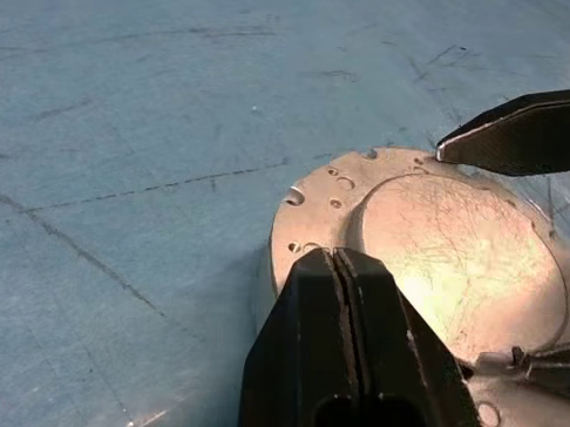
For my depth test, please say which of pixel (361, 402) and pixel (513, 380) is the farther object.
Pixel (513, 380)

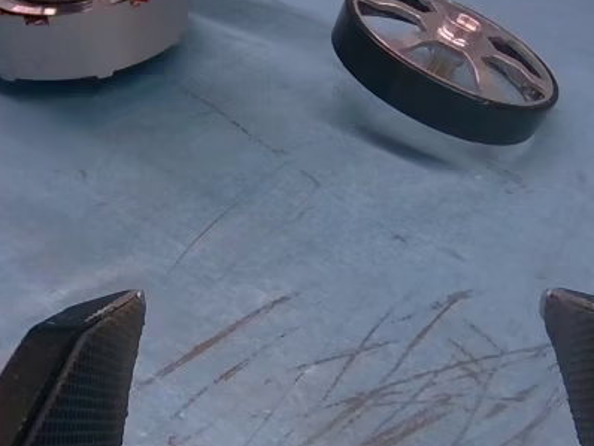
For my depth test, please say which of pixel (135, 3) and pixel (391, 221) is the farther object.
Pixel (135, 3)

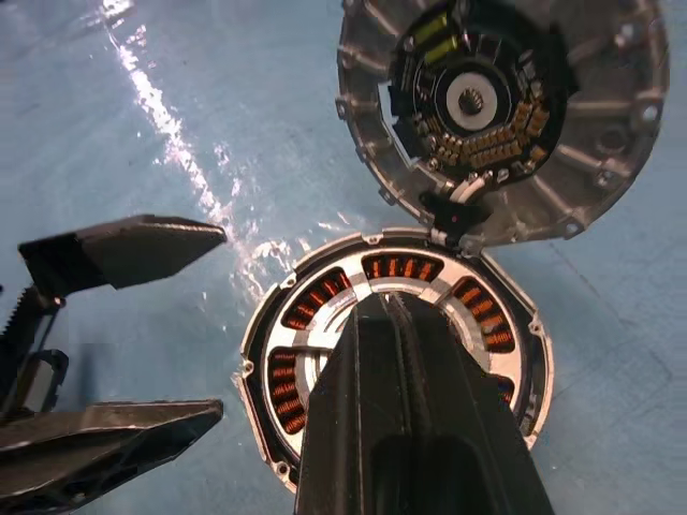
For my depth test, please say which of pixel (528, 31) and pixel (52, 203) is the farther object.
Pixel (52, 203)

